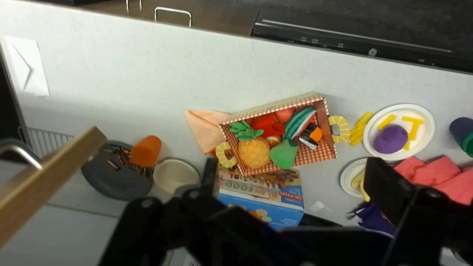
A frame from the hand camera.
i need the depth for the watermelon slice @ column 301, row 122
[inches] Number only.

27.9

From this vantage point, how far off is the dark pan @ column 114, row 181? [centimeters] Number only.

95.6

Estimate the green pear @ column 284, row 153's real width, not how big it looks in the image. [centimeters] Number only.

6.7

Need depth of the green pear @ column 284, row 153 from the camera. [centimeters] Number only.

70.5

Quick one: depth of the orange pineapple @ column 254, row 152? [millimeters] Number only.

712

